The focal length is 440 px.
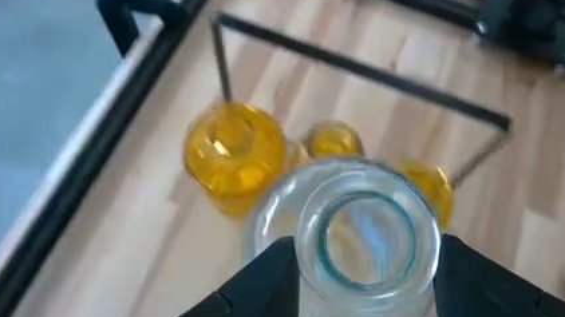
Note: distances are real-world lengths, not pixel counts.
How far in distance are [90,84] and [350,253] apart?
1539 millimetres

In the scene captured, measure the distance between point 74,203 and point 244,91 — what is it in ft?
0.644

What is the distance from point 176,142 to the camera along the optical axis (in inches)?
17.61

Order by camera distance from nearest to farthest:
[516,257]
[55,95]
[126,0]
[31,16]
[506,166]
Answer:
[516,257] → [506,166] → [126,0] → [55,95] → [31,16]

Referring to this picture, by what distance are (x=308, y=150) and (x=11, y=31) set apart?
1640mm

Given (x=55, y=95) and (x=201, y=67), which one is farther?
(x=55, y=95)

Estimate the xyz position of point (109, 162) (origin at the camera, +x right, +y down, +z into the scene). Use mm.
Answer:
(-165, 5, 439)

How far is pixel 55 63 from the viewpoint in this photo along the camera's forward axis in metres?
1.522

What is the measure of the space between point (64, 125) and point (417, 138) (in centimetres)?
126.6

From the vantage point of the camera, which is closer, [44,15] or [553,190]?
[553,190]

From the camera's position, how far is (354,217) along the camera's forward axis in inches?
4.22

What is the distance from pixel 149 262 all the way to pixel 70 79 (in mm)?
1279

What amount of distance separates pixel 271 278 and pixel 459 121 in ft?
1.427

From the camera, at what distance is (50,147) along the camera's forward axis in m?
1.391

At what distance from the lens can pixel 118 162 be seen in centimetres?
43.9

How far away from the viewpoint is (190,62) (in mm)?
487

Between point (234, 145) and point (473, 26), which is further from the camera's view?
point (473, 26)

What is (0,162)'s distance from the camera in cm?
137.1

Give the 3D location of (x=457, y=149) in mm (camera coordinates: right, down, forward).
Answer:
(187, -10, 447)

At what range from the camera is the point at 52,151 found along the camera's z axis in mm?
1386

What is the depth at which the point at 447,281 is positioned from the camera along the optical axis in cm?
8.9

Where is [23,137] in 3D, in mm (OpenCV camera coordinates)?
(-777, -61, 1406)

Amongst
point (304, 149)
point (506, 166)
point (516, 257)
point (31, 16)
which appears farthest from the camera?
point (31, 16)
